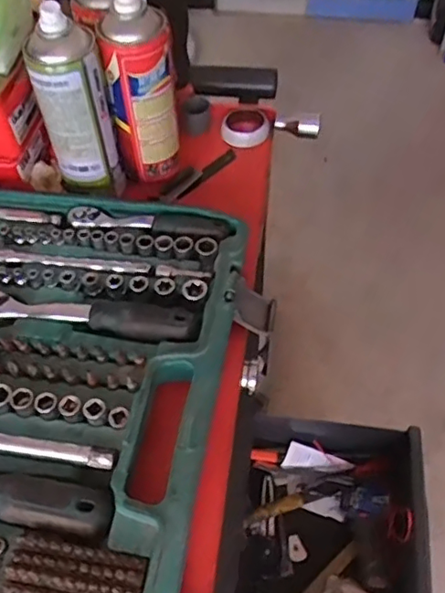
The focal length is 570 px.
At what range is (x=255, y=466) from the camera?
1224 millimetres

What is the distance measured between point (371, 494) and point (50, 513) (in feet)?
3.063

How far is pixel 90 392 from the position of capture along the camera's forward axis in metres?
0.446

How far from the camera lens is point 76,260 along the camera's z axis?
1.733ft

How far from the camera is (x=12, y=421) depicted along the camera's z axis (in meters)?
0.428

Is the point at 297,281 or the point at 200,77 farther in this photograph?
the point at 297,281

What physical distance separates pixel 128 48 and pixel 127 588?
17.34 inches

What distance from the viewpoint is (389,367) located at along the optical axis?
1912 mm

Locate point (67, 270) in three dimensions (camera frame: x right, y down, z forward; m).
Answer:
(-0.139, -0.022, 0.515)

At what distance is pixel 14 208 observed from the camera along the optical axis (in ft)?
1.878

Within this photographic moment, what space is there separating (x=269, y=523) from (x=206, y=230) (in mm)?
837

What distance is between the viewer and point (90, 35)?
527 mm

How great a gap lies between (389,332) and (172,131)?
1539mm

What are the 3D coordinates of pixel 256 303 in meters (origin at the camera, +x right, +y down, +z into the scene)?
(0.030, 0.008, 0.520)

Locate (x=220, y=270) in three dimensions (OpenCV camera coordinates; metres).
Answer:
(-0.002, -0.021, 0.506)

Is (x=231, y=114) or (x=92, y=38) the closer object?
(x=92, y=38)

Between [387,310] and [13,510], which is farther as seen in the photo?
[387,310]

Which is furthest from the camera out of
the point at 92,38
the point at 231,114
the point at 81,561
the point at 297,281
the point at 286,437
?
the point at 297,281

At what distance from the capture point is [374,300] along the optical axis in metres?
2.022

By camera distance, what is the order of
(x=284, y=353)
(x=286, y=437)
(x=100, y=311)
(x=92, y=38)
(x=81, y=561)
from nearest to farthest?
(x=81, y=561)
(x=100, y=311)
(x=92, y=38)
(x=286, y=437)
(x=284, y=353)

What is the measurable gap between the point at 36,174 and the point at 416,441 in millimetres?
888

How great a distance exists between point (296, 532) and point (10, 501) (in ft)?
2.999

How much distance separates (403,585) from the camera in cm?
104.8
